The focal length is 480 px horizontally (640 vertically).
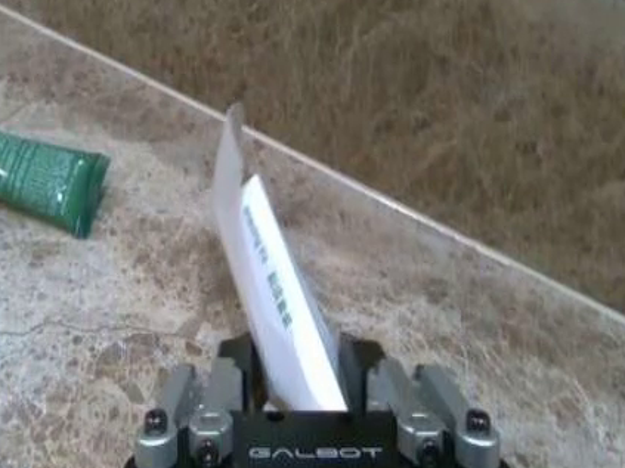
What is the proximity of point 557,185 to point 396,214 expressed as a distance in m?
0.087

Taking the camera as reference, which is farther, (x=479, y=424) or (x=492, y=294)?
(x=492, y=294)

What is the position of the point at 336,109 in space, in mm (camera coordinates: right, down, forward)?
(13, -56, 288)

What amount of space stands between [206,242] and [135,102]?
0.103 meters

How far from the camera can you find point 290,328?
18.3cm

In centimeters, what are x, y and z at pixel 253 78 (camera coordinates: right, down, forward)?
(-3.7, -7.3, 29.6)

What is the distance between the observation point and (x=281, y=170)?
0.989 feet

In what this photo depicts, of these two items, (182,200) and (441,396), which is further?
(182,200)

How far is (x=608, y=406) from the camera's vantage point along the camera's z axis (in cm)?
25.6

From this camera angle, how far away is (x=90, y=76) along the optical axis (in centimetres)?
31.4

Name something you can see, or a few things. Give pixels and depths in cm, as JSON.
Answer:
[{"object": "green tube", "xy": [5, 166], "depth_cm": 23.4}, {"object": "white wrapper", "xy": [268, 281], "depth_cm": 19.1}]

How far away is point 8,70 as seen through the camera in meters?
0.301

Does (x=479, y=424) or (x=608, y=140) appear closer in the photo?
(x=479, y=424)

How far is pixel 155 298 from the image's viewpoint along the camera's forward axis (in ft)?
0.764

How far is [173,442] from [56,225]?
160 millimetres

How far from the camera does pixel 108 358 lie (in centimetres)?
21.2

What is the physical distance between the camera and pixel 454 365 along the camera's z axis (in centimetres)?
25.1

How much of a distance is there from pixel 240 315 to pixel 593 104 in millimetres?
189
